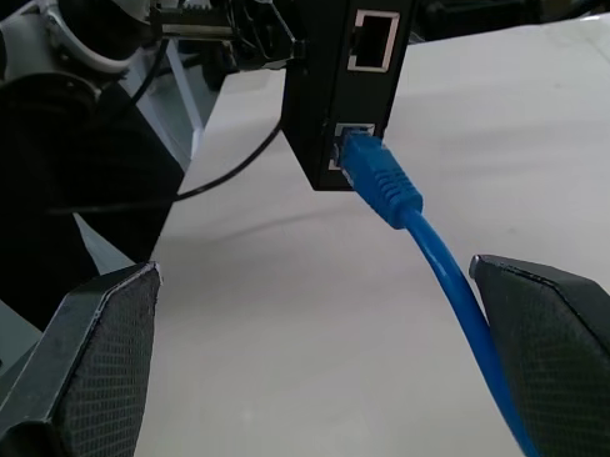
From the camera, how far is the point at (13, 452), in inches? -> 2.1 in
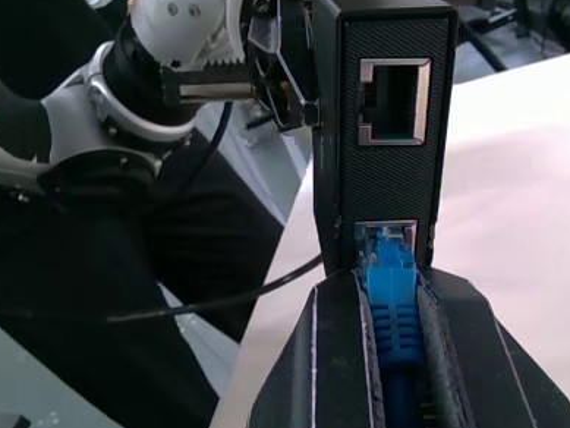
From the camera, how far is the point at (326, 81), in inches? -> 4.2 in
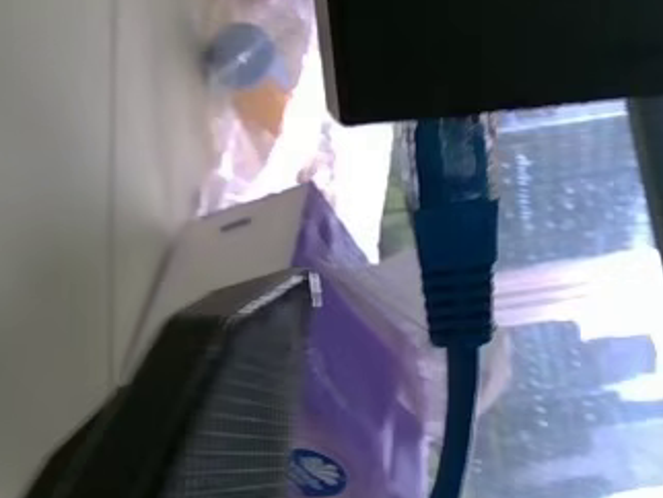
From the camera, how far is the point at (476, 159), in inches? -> 4.0 in
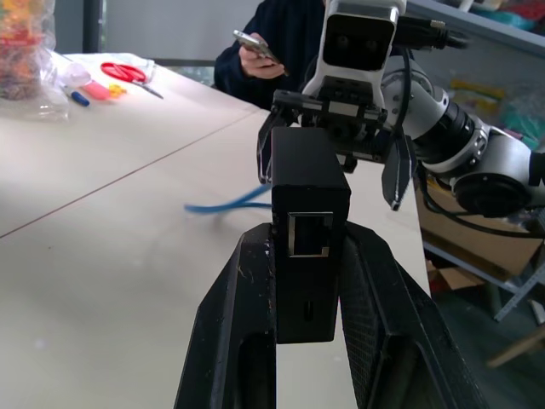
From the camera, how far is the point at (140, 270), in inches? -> 10.6 in
